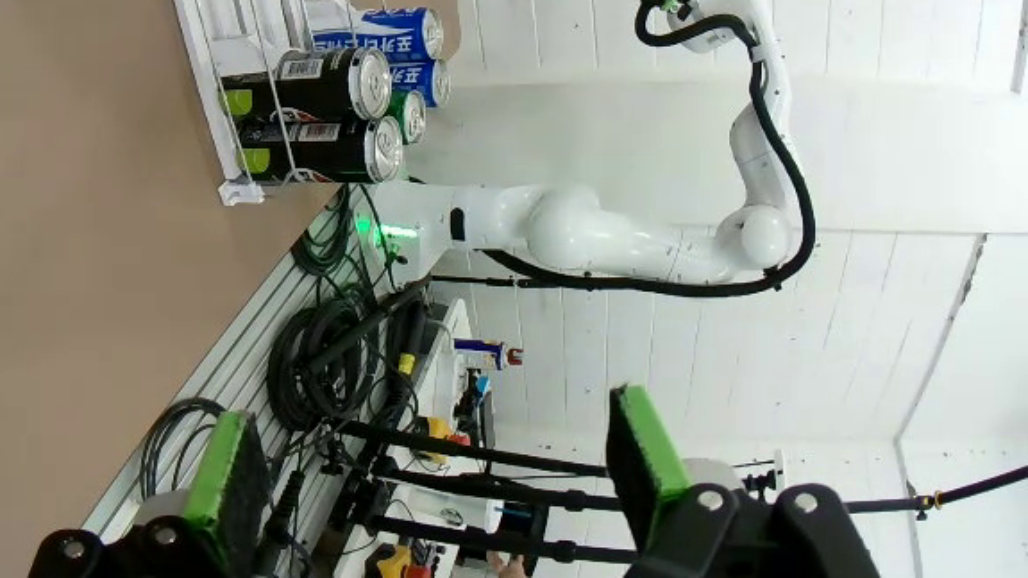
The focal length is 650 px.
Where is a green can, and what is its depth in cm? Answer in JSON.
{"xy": [406, 106], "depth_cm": 56.1}
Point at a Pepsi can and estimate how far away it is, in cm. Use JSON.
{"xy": [406, 34], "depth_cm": 59.9}
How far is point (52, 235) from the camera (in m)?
0.367
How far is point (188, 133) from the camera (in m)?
0.493
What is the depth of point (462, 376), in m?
1.381
